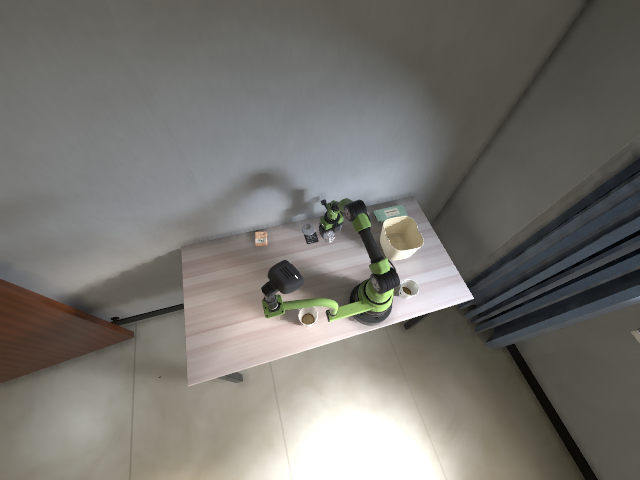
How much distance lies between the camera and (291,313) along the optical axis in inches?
44.70

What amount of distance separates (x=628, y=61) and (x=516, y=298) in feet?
3.571

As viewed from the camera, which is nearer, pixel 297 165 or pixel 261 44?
pixel 261 44

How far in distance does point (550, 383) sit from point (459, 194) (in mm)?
1215

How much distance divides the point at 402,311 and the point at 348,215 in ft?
1.694

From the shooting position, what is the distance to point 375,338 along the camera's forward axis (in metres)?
1.822

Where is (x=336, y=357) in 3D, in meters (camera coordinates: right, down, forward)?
(0.106, 0.756, 1.752)

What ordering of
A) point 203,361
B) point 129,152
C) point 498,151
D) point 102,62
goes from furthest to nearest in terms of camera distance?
1. point 498,151
2. point 203,361
3. point 129,152
4. point 102,62

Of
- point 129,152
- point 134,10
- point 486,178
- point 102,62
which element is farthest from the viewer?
point 486,178

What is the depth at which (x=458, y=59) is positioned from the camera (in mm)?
871

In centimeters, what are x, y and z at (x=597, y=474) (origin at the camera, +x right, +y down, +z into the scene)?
(145.4, 122.8, 142.6)

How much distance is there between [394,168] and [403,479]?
1628 mm

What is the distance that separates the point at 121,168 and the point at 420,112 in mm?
1038

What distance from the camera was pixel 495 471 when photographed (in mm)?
1492

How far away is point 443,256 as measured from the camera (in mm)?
1303

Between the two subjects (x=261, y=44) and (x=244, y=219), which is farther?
(x=244, y=219)

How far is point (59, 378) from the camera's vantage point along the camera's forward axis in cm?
163.0

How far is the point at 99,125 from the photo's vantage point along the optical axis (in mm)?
729

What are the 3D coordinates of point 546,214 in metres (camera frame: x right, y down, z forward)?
(0.954, -0.107, 1.147)

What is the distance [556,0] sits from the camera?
31.49 inches

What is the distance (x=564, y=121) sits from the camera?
37.90 inches

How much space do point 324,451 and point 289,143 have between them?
5.284 feet

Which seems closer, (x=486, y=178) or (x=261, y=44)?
(x=261, y=44)
